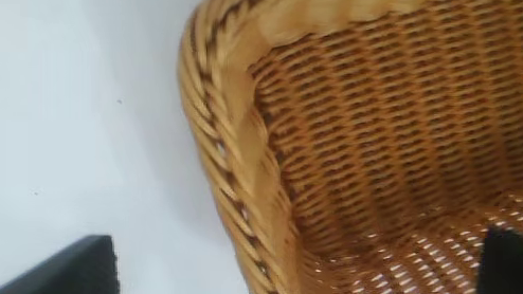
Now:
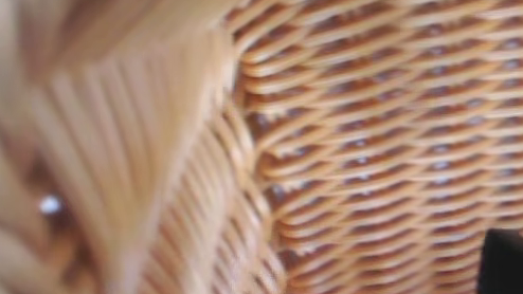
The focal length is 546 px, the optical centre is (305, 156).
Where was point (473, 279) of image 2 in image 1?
[401, 204]
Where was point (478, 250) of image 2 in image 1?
[399, 184]
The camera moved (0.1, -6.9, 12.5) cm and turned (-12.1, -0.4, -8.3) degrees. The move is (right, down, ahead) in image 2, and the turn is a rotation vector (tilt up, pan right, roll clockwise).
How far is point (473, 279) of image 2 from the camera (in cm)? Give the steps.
Same point in image 1: (401, 204)
Lens distortion: small
Without the rotation = (401, 204) rotated by (12.1, 0.4, 8.3) degrees = (405, 102)
Parallax in y = 102 - 279 = -177 px
Pixels from centre = 102 - 156 = -54 px
Depth = (focal length * move down - pixels from centre * move ahead) / parallax = (546 * (-6.9) - (-54) * 12.5) / (-177) = (-3767.4 - (-675)) / (-177) = -3092.4 / (-177) = 17.5 cm
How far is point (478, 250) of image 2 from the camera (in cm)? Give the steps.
Same point in image 1: (399, 184)
Lens distortion: small
Without the rotation = (399, 184) rotated by (12.1, 0.4, 8.3) degrees = (407, 82)
Parallax in y = 82 - 250 = -168 px
Pixels from centre = 82 - 156 = -74 px
Depth = (focal length * move down - pixels from centre * move ahead) / parallax = (546 * (-6.9) - (-74) * 12.5) / (-168) = (-3767.4 - (-925)) / (-168) = -2842.4 / (-168) = 16.9 cm
